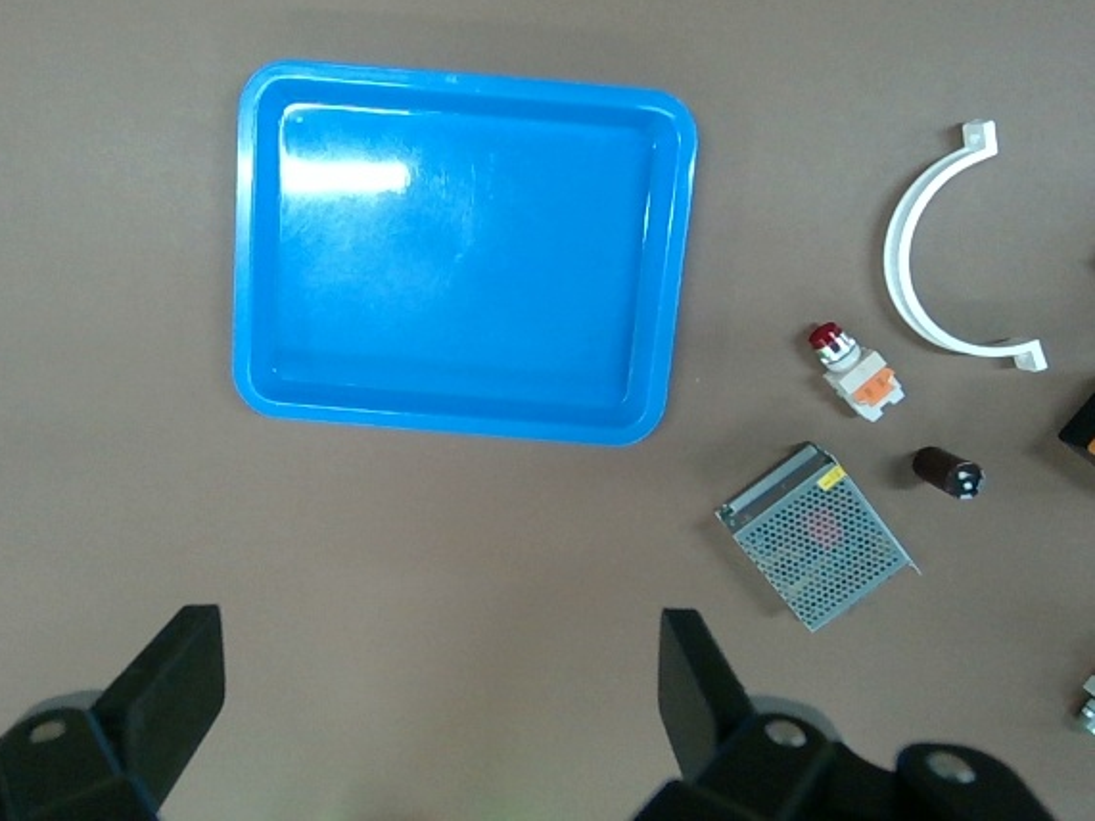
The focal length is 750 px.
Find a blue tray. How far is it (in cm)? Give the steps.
Position in the image: (463, 244)
Endpoints: (235, 235), (681, 270)
Size in the image = √((681 - 235)² + (270 - 235)²) = 447 px
Actual size ≈ 33.4 cm
Depth = focal length · actual size / size in the image = 750 · 33.4 / 447 = 56.0 cm
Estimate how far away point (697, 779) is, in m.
0.091
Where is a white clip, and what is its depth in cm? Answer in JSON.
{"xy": [977, 131], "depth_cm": 54.6}
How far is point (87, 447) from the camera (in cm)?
60.7
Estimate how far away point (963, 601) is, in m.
0.631
